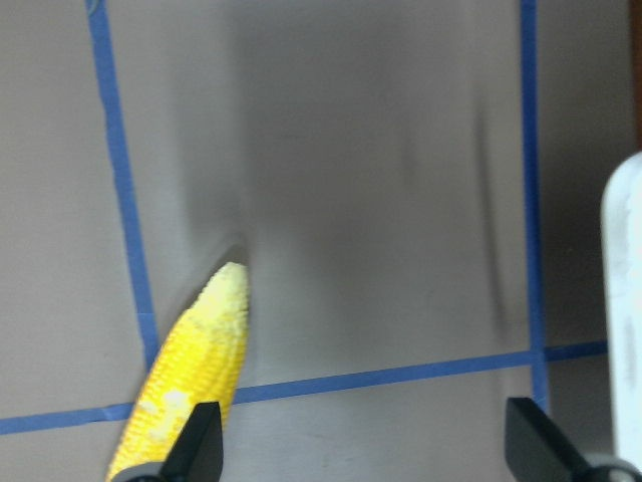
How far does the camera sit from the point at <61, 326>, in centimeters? 27.1 cm
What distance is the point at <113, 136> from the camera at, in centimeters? 25.7 cm
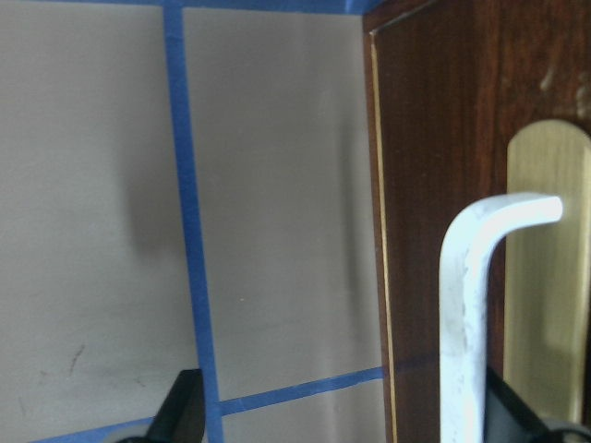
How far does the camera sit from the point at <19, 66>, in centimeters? 20.9 cm
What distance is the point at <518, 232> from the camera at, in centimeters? 15.2 cm
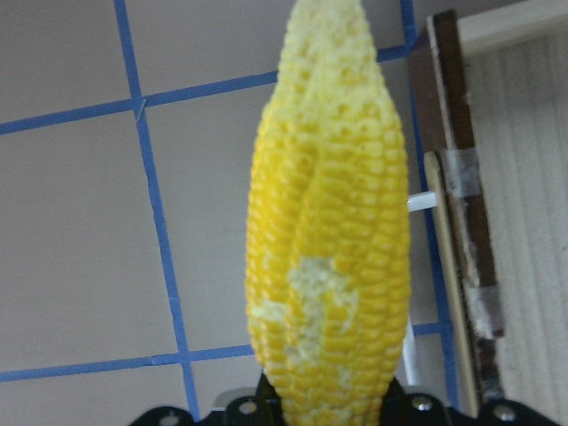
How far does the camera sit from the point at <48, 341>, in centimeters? 42.8 cm
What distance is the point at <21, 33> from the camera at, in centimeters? 39.5 cm
